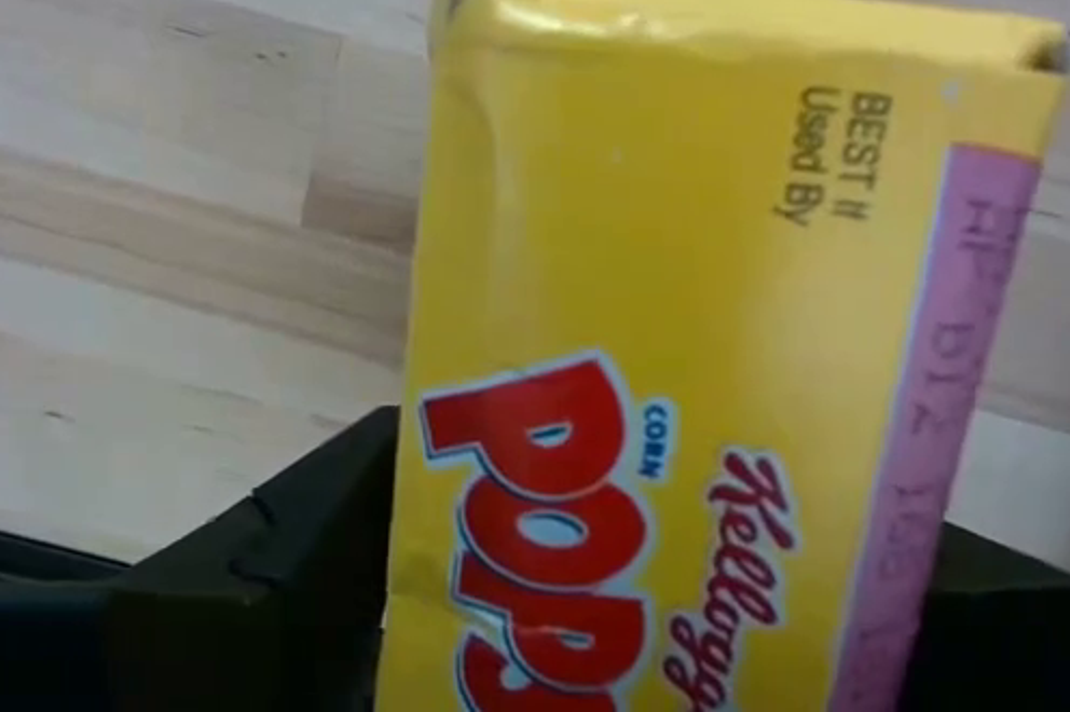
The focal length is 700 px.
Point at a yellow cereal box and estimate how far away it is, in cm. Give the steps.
Location: (734, 171)
Endpoints: (413, 322), (983, 365)
Apparent span = √((983 - 413)² + (365 - 322)²) = 572 px
Physical span ≈ 4.1 cm
Depth = focal length · physical span / apparent span = 700 · 4.1 / 572 = 5.0 cm
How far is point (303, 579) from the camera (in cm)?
6.2
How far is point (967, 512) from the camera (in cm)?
18.0
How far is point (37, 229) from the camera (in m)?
0.17
